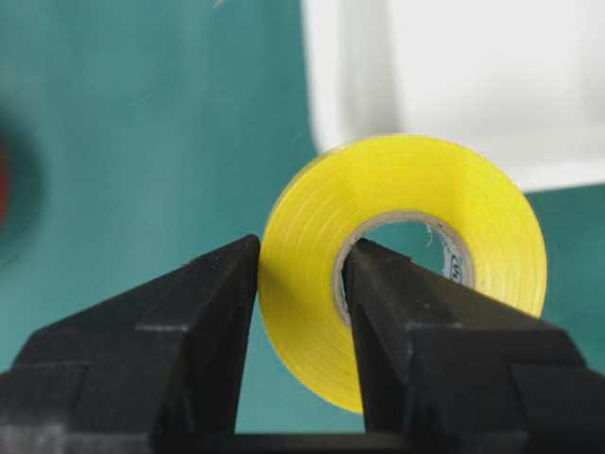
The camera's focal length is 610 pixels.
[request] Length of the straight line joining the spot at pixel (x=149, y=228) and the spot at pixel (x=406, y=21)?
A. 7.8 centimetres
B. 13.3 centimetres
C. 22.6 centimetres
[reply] B
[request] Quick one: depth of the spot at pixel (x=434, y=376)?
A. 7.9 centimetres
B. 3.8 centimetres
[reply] A
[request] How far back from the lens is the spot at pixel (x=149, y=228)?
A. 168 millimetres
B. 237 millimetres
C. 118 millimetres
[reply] B
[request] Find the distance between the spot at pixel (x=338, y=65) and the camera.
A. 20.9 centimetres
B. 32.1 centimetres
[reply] A
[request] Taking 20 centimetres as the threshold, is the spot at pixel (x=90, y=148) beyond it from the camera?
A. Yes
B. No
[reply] A
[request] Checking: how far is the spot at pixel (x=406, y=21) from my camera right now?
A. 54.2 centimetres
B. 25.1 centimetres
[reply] B
